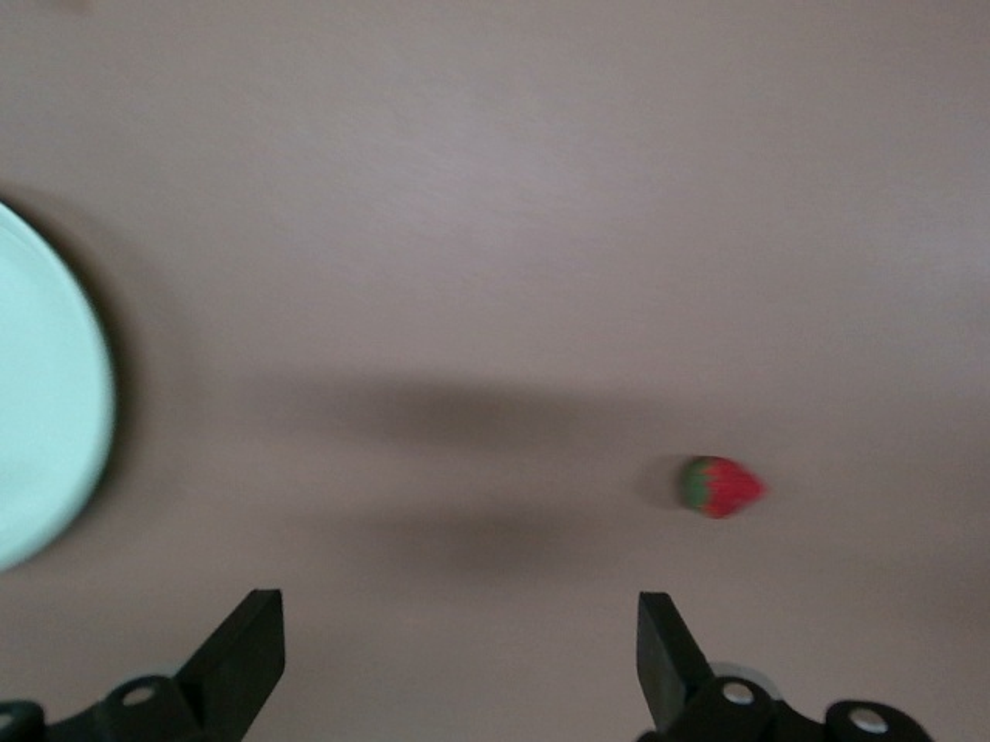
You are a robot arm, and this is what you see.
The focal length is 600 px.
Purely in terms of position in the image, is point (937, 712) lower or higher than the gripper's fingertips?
lower
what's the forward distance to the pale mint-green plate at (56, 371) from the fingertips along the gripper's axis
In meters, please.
approx. 0.128m
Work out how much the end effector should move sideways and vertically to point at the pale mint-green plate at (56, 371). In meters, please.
left: 0.204m, up: 0.054m
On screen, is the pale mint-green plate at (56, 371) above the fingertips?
yes
